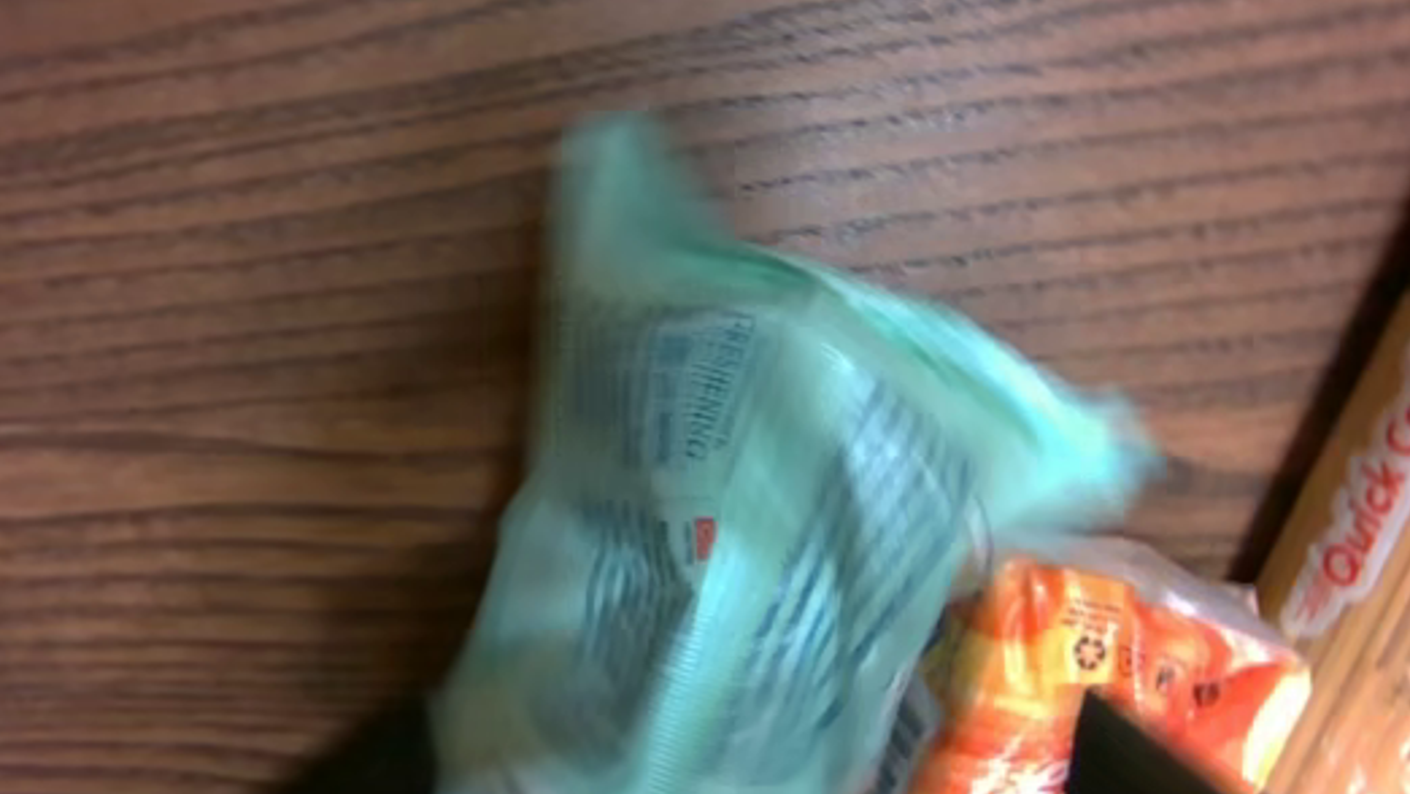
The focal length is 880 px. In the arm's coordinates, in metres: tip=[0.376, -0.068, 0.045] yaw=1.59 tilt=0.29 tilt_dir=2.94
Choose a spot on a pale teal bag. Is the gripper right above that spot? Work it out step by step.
Pale teal bag: pixel (798, 436)
Where the gripper would land: (722, 668)
Offset right in the picture ≈ 0.009 m
Offset up in the picture ≈ 0.031 m
Picture right, in the arm's axes = (cos(yaw), sin(yaw)) = (cos(1.59), sin(1.59)) = (-0.019, 1.000)
Picture up, in the arm's axes = (-sin(yaw), cos(yaw)) = (-1.000, -0.019)
Move = offset right × picture right + offset up × picture up = 0.009 × (-0.019, 1.000) + 0.031 × (-1.000, -0.019) = (-0.031, 0.008) m
Target = tip + move = (0.376, -0.068) + (-0.031, 0.008) = (0.345, -0.060) m
Length of the move = √((-0.031)² + 0.008²) = 0.032 m
Lined up (within 0.02 m)? 0.032 ≥ 0.02, so no
